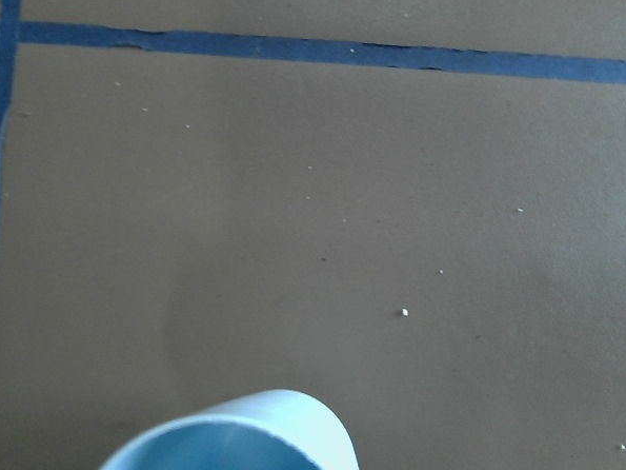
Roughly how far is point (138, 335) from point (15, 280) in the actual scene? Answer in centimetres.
It's about 5.7 cm.
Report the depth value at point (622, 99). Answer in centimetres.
It's about 19.4 cm away.
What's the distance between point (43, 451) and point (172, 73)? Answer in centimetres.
Just about 16.4 cm.
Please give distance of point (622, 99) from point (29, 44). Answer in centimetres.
24.4 cm
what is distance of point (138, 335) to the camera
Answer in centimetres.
Close to 19.9 cm.
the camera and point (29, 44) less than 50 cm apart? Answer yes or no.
Yes
